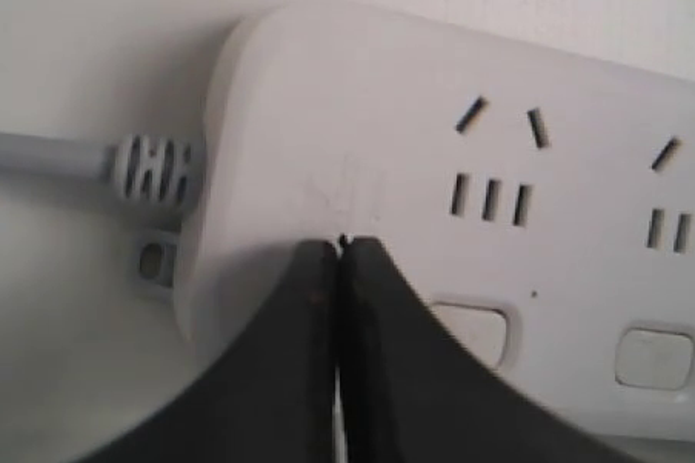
For alignment with the power strip, what lateral step should the arm take (inches)? Answer: 2.0 inches to the right
what depth is the power strip at
Use inches. Answer: approx. 5.5 inches
How far vertically does the power strip sit from the gripper's forward line, in the gripper's own frame (inches)? Answer: 0.2 inches up
